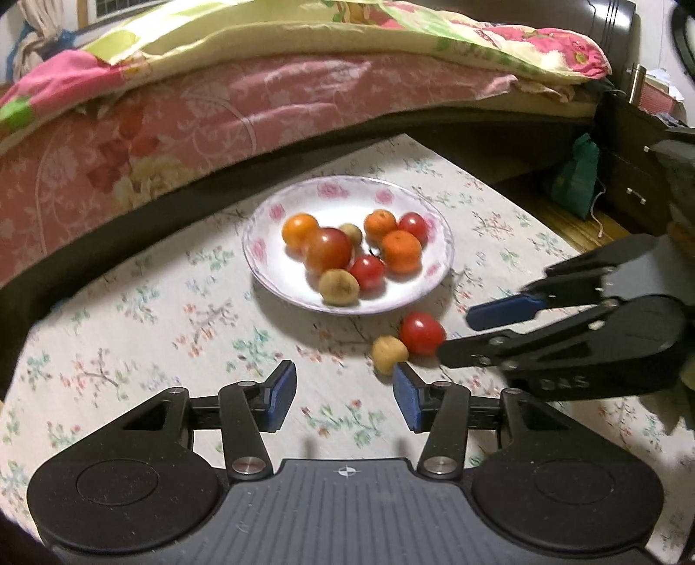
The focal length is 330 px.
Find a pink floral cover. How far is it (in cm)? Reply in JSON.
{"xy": [87, 167], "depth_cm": 21.3}
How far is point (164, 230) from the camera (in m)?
0.297
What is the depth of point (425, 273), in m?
0.262
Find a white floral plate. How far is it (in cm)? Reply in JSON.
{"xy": [336, 201], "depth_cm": 33.1}
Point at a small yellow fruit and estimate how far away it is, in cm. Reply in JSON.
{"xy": [389, 352], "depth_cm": 21.3}
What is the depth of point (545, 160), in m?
0.783
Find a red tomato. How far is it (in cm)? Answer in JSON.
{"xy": [423, 334], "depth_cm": 21.9}
